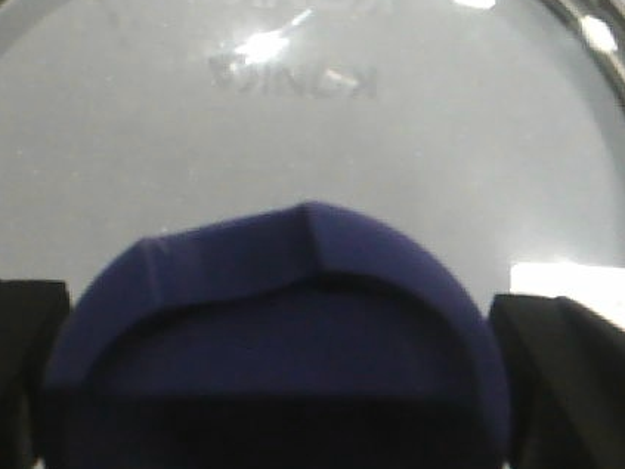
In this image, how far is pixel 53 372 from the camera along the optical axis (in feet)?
0.264

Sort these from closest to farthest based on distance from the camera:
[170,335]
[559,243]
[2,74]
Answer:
[170,335] → [2,74] → [559,243]

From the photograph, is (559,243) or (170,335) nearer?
(170,335)

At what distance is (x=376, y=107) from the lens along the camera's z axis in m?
0.151

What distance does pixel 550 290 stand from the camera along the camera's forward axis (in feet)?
0.528

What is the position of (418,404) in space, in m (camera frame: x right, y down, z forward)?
(0.011, 0.018, 0.081)

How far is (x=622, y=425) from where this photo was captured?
0.086m

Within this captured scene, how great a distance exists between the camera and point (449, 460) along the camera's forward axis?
0.272 ft

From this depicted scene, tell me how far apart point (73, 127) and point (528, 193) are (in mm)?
96

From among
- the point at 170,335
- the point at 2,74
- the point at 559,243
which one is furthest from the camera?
the point at 559,243

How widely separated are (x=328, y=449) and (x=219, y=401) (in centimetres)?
1.3

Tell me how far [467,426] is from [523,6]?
9.8cm

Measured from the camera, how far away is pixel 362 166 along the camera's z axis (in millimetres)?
153

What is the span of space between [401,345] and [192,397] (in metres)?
0.023

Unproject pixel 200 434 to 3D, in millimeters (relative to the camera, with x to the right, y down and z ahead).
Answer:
(-12, 21, 80)

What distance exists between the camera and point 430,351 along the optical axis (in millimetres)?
81

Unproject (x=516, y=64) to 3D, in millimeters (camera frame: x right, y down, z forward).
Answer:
(42, -35, 150)

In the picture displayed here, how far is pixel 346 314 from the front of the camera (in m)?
0.079

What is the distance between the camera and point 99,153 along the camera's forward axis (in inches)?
5.84

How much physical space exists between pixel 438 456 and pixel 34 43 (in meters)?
0.110

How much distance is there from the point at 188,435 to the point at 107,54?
9.1 cm

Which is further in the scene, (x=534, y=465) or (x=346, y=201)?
(x=346, y=201)

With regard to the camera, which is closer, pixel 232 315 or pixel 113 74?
pixel 232 315
